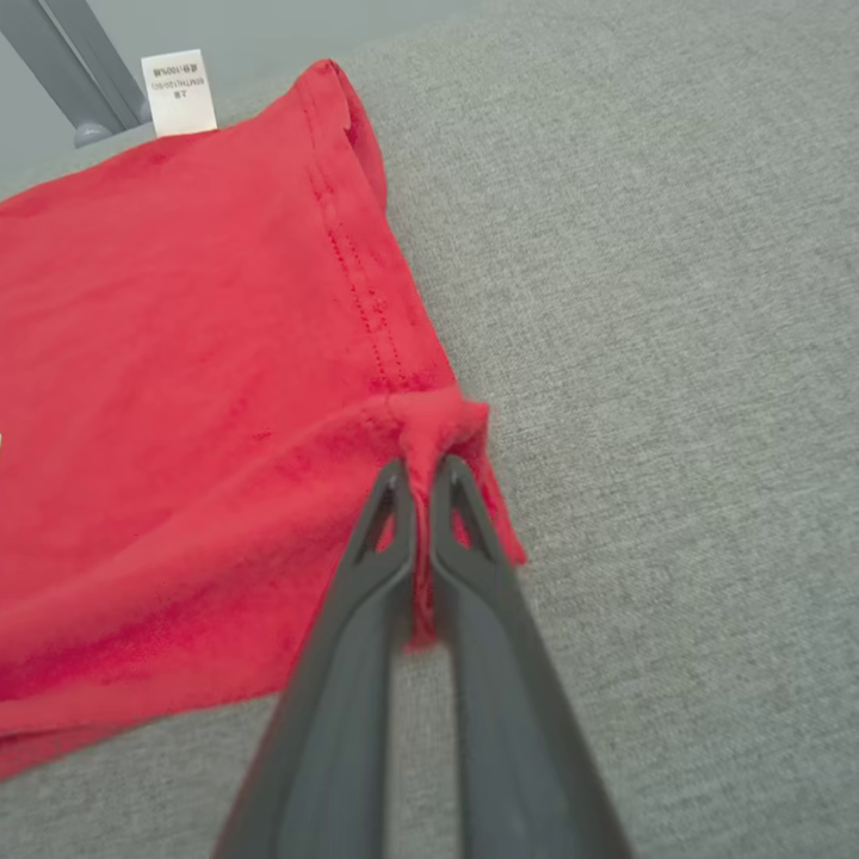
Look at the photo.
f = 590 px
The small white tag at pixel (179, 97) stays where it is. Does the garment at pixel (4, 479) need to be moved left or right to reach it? Right.
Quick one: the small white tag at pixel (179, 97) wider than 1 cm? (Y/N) Y.
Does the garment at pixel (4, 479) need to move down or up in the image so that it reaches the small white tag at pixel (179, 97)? Up.
